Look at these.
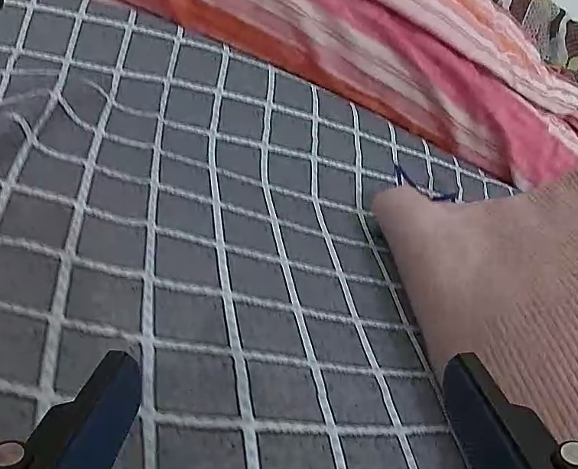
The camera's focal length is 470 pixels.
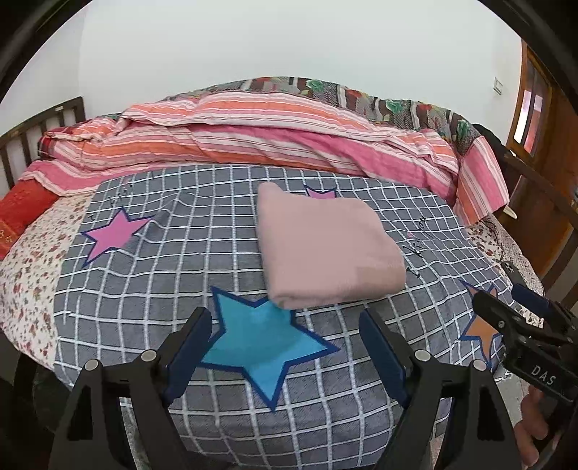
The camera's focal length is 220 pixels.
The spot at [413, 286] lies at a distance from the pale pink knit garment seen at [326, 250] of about 166 mm.
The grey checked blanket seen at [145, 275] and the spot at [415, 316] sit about 403 mm from each other.
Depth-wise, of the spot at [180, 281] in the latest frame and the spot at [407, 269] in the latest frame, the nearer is the spot at [180, 281] in the latest frame.
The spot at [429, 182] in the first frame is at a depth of 435 mm.
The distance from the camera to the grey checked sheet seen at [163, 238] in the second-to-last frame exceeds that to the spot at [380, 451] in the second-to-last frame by 43 mm.
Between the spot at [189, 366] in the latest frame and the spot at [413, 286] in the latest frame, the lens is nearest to the spot at [189, 366] in the latest frame.
